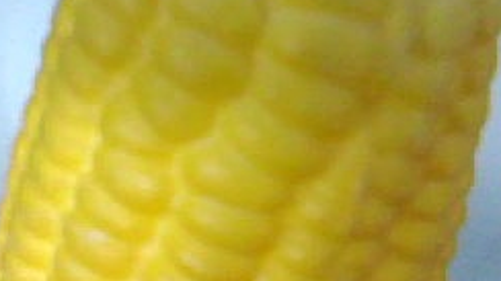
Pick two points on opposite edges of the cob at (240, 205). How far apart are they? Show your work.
Actual span ≈ 4.2 cm
Opposite edges: (16, 156), (451, 252)
Span in the image = √((451 − 16)² + (252 − 156)²) = 445 px
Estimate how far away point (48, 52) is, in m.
0.094
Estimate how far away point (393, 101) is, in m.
0.082
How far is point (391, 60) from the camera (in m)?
0.080
